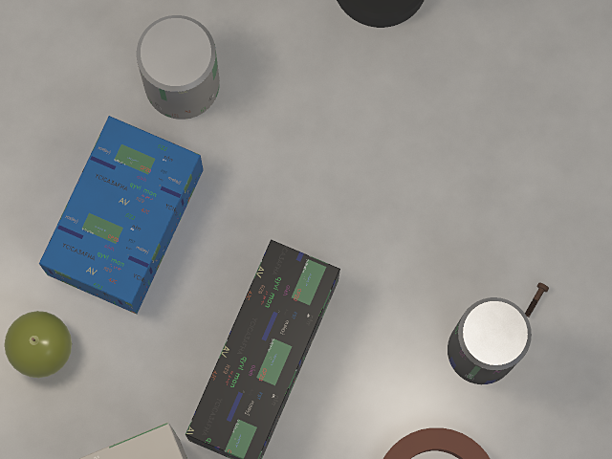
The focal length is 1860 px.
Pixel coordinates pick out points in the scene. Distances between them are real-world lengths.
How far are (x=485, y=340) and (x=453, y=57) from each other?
32.3 centimetres

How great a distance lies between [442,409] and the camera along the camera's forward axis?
1.78m

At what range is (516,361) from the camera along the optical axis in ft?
5.47

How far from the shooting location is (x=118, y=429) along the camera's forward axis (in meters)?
1.77

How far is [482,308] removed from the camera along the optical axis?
1673 mm

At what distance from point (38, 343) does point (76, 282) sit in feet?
0.23

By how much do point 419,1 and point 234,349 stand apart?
39.3 cm

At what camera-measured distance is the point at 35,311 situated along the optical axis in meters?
1.76

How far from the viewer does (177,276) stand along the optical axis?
1799 mm

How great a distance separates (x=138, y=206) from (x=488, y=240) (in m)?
0.34

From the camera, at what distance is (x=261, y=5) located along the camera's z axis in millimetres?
1853

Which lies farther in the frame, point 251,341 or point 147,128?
point 147,128

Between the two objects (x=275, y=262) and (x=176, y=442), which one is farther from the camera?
(x=275, y=262)

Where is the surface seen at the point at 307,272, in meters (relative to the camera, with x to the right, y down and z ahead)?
(0.001, 0.040, 1.729)

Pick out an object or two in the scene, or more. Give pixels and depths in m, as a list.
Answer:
- bolt (536, 297): 1.790 m

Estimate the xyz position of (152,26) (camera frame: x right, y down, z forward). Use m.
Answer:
(-0.143, -0.189, 1.734)

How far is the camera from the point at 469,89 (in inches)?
72.39

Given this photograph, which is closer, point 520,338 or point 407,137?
point 520,338
